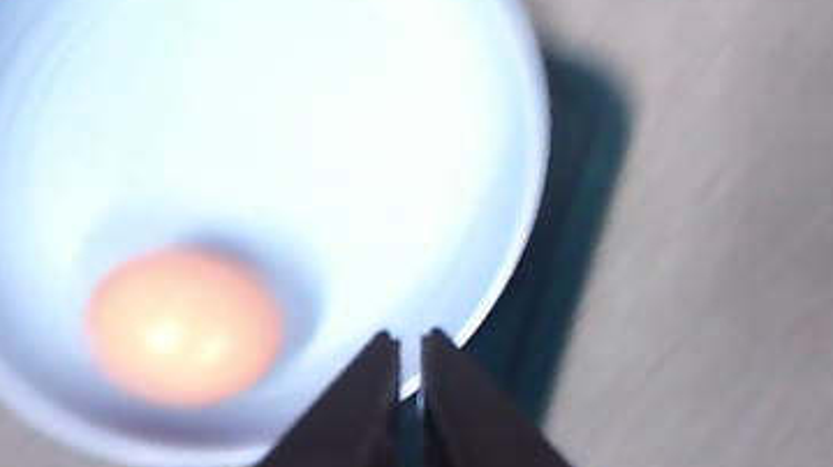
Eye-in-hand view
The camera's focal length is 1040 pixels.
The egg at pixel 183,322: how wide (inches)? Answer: Around 2.3in
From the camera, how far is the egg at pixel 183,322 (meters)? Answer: Around 0.304m
